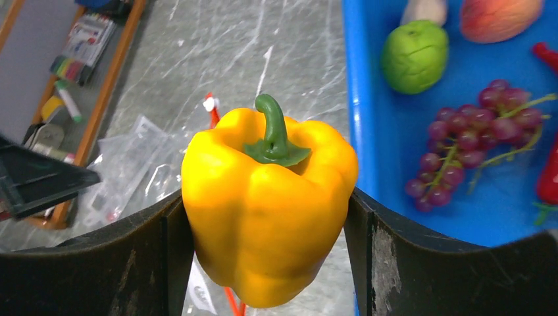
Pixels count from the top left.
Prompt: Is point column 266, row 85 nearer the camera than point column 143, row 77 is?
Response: yes

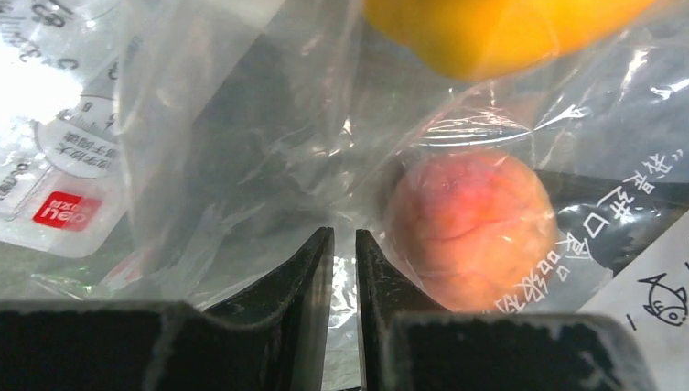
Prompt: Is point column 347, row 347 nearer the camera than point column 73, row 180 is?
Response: no

